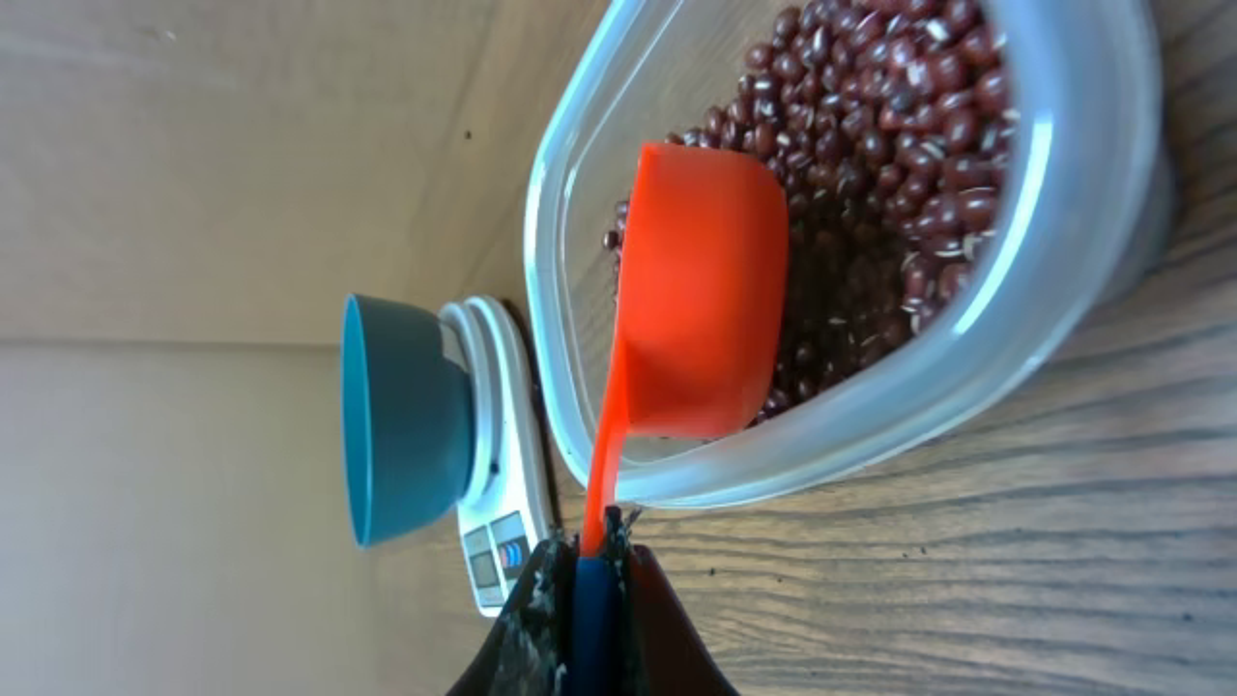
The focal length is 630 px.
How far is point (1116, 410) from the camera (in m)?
0.13
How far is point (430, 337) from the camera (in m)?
0.39
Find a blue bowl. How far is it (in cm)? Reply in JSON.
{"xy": [406, 385], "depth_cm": 35.9}
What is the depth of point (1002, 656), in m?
0.15
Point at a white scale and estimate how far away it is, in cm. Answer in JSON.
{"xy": [505, 513], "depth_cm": 39.9}
